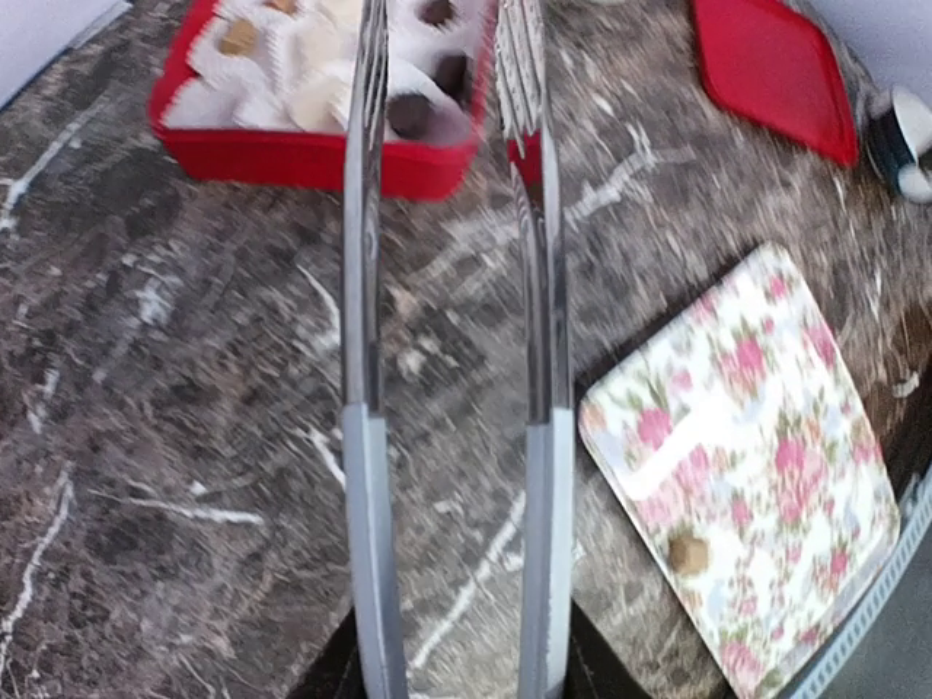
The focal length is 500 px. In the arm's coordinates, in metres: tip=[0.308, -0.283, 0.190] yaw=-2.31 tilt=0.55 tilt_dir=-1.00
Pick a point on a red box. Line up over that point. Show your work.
Red box: pixel (418, 171)
Going straight down, the gripper lands at: (414, 487)
Gap right in the image ≈ 0.003 m
Gap up in the image ≈ 0.165 m
Image right, in the arm's axes = (cos(yaw), sin(yaw)) = (cos(-2.31), sin(-2.31)) = (-0.674, -0.739)
Image up, in the arm's axes = (-sin(yaw), cos(yaw)) = (0.739, -0.674)
Move = gap right × image right + gap up × image up = 0.003 × (-0.674, -0.739) + 0.165 × (0.739, -0.674) = (0.120, -0.113) m
Target = tip + move = (0.308, -0.283) + (0.120, -0.113) = (0.428, -0.396) m
Distance to move = √(0.120² + (-0.113)²) = 0.165 m
Lined up before the move (within 0.02 m)? 0.165 ≥ 0.02, so no
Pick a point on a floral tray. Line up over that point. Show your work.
Floral tray: pixel (730, 436)
Going straight down, the gripper lands at: (414, 487)
Gap right in the image ≈ 0.207 m
Gap up in the image ≈ 0.017 m
Image right, in the arm's axes = (cos(yaw), sin(yaw)) = (cos(-2.31), sin(-2.31)) = (-0.674, -0.739)
Image up, in the arm's axes = (-sin(yaw), cos(yaw)) = (0.739, -0.674)
Move = gap right × image right + gap up × image up = 0.207 × (-0.674, -0.739) + 0.017 × (0.739, -0.674) = (-0.127, -0.164) m
Target = tip + move = (0.308, -0.283) + (-0.127, -0.164) = (0.181, -0.447) m
Distance to move = √((-0.127)² + (-0.164)²) = 0.207 m
Lined up before the move (within 0.02 m)? 0.207 ≥ 0.02, so no
